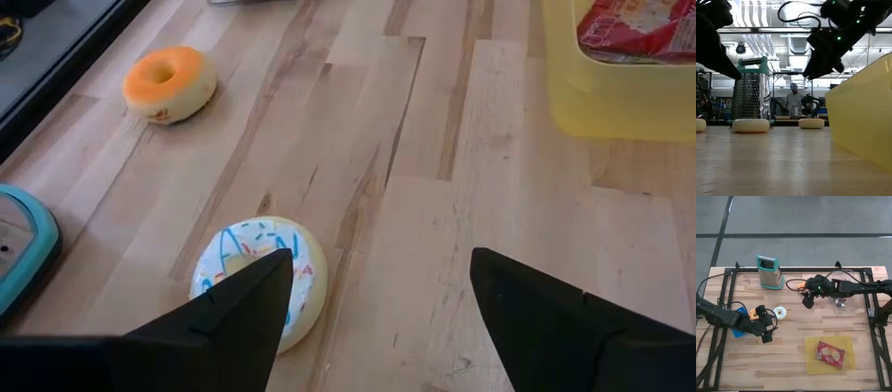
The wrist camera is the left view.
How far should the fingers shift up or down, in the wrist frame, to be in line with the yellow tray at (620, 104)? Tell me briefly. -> Looks like 0.037 m up.
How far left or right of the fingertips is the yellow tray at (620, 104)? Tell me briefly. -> 0.152 m to the right, more or less.
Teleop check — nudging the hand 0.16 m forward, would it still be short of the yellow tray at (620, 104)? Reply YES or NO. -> NO
